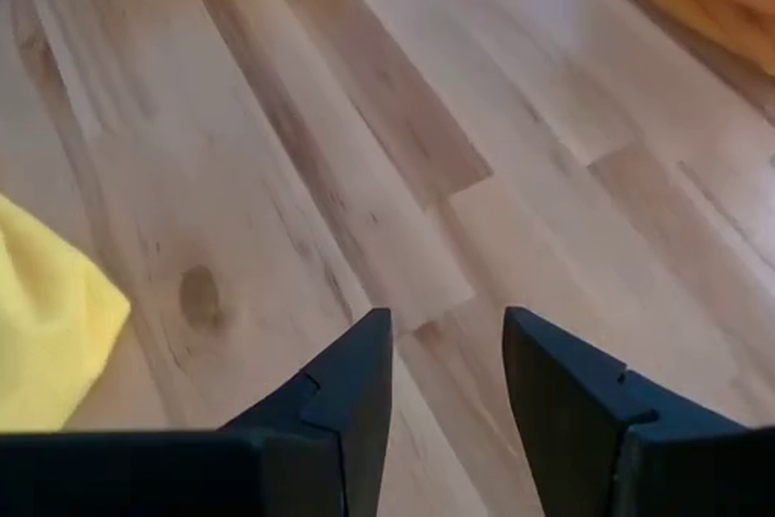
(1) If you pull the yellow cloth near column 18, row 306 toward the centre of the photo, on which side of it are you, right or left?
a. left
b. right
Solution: b
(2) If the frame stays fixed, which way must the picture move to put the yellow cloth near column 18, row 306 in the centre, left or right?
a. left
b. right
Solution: b
